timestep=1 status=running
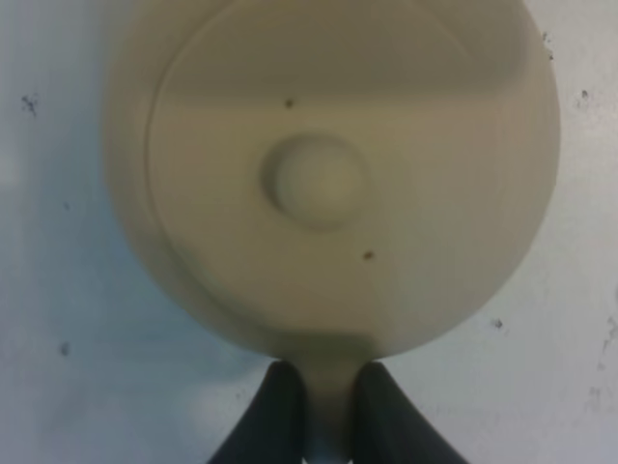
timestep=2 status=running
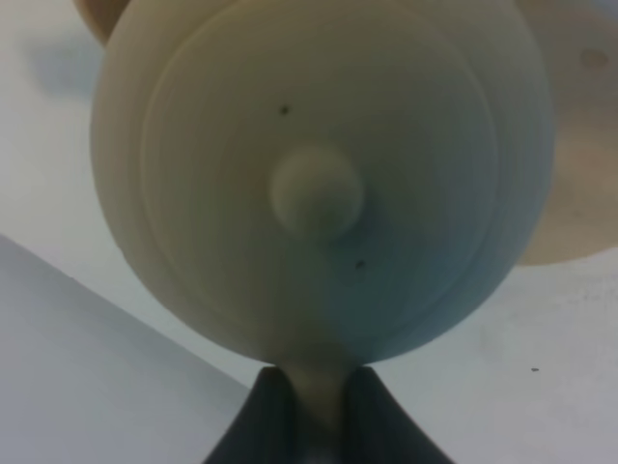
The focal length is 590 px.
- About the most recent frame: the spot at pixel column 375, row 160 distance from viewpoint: 10 cm
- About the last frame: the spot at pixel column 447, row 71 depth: 10 cm
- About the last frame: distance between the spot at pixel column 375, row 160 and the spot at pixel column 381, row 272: 2 cm
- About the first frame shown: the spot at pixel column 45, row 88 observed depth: 17 cm
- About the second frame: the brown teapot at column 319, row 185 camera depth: 10 cm
